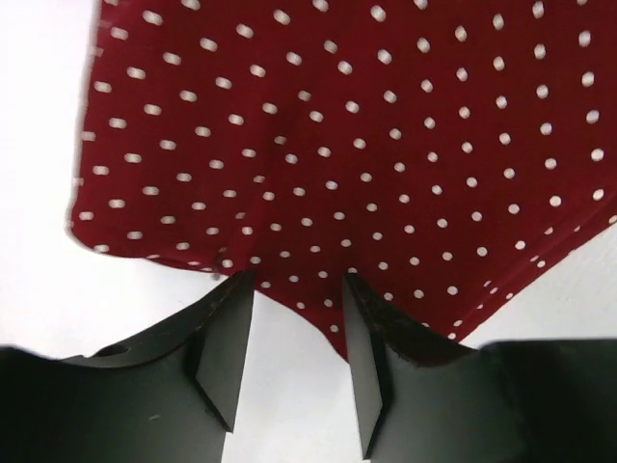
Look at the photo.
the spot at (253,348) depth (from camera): 202 millimetres
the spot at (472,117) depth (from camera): 125 millimetres
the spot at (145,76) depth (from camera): 123 millimetres
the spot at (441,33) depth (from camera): 115 millimetres
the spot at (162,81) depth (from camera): 123 millimetres
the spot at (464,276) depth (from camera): 158 millimetres
